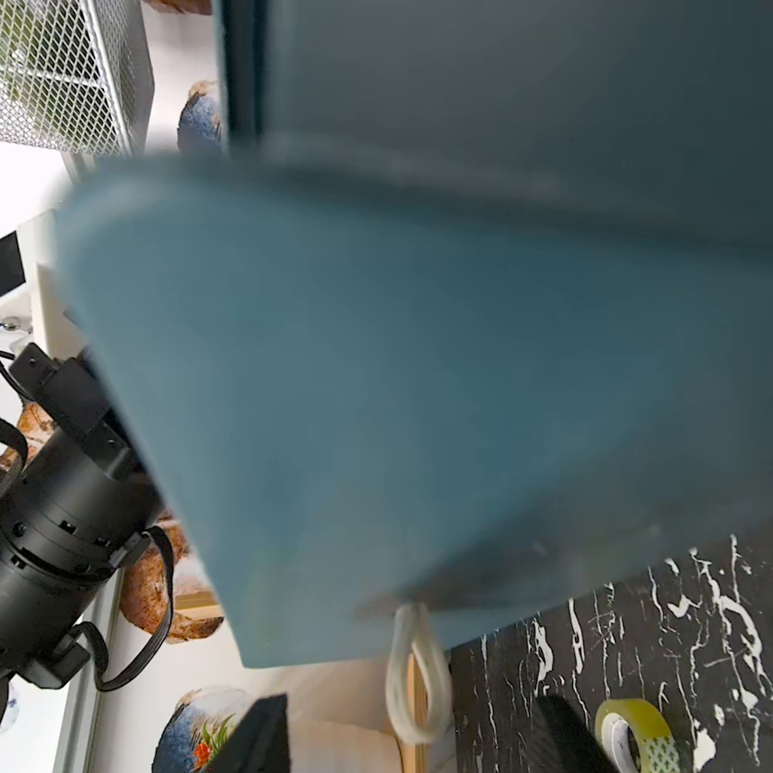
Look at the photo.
how far do I still have to push forward to be even with the yellow-green tape roll
No need to be exact. Reply in plain English.
=> The approach depth from the fingertips to the yellow-green tape roll is about 13 cm.
In this picture, the yellow-green tape roll is left of the gripper or right? Reply in plain English.
=> Relative to the end effector, the yellow-green tape roll falls on the right.
